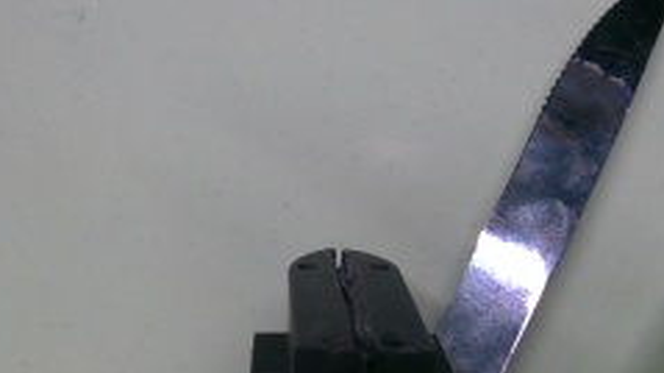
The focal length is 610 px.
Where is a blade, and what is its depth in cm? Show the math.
Location: (523, 237)
Opposite edges: (525, 149), (592, 182)
Size in pixels = √((592 - 525)² + (182 - 149)²) = 75 px
True size ≈ 1.4 cm
Distance from the camera = focal length × true size / size in pixels = 610 × 1.4 / 75 = 11.4 cm
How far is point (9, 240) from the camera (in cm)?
13.9
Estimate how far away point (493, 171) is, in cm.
12.2
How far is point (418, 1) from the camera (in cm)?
14.5
